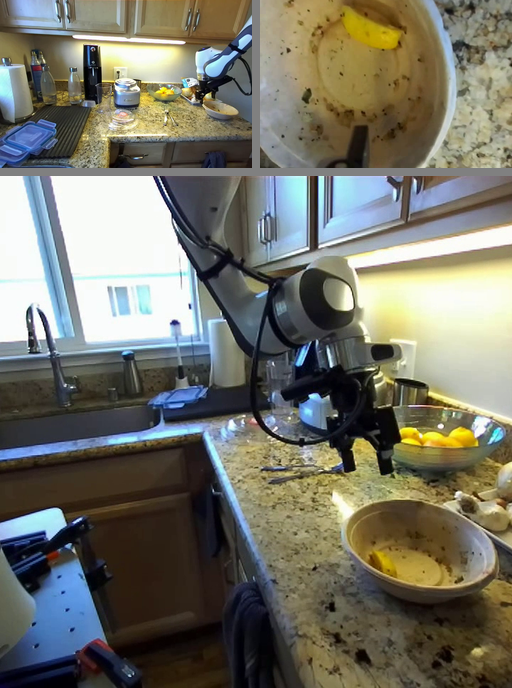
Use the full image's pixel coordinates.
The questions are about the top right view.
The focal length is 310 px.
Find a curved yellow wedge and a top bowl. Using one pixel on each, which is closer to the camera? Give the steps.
Curved yellow wedge: at (371, 31), depth ≈ 25.5 cm
Top bowl: at (356, 74), depth ≈ 29.3 cm
Comparison: 25.5 < 29.3
Answer: curved yellow wedge
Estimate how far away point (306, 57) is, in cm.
30.7
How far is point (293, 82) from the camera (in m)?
0.309
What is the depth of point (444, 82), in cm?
20.5
